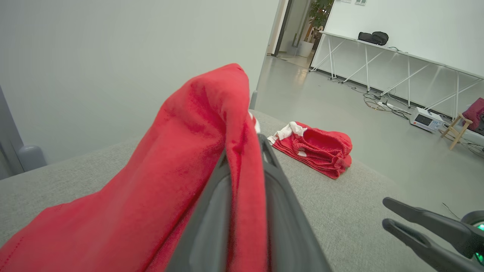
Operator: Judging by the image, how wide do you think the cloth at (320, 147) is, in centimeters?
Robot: The cloth at (320, 147) measures 7.8 centimeters across.
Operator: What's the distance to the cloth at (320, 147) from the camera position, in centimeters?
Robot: Measured from the camera, the cloth at (320, 147) is 38.1 centimeters away.
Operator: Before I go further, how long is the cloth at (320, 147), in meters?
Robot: A ruler laid along the cloth at (320, 147) would read about 0.158 meters.
